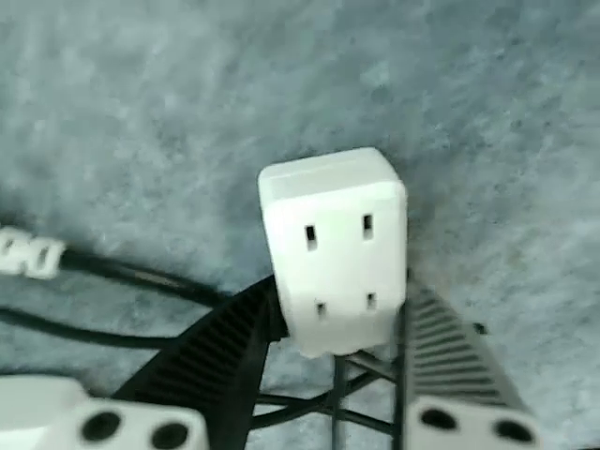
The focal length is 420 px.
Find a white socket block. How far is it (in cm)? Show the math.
Location: (331, 244)
Edges: (273, 266), (406, 240)
Apparent size = sqrt((406 - 273)^2 + (266 - 240)^2) = 136 px
Actual size: about 3.0 cm
Distance = focal length * actual size / apparent size = 420 * 3.0 / 136 = 9.3 cm
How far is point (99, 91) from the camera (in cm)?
8.6
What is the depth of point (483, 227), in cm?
11.8
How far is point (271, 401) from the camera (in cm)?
14.9
